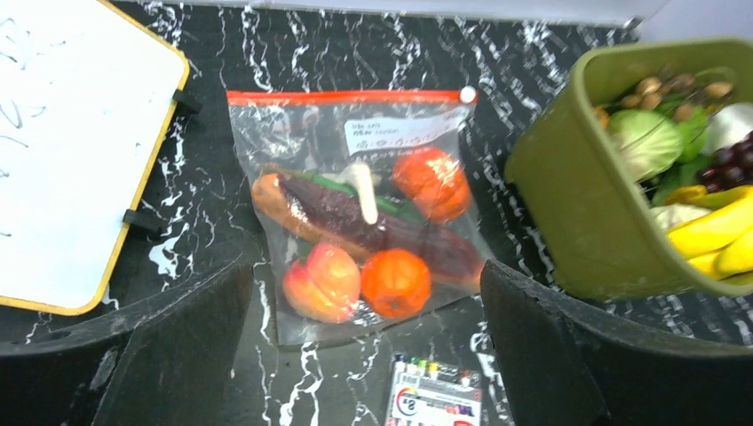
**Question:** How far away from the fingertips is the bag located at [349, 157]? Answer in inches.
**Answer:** Approximately 9.0 inches.

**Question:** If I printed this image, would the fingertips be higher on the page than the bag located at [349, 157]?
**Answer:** No.

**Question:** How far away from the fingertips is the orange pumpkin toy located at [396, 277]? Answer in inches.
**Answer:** Approximately 8.5 inches.

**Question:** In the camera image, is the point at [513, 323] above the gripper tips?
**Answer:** No.

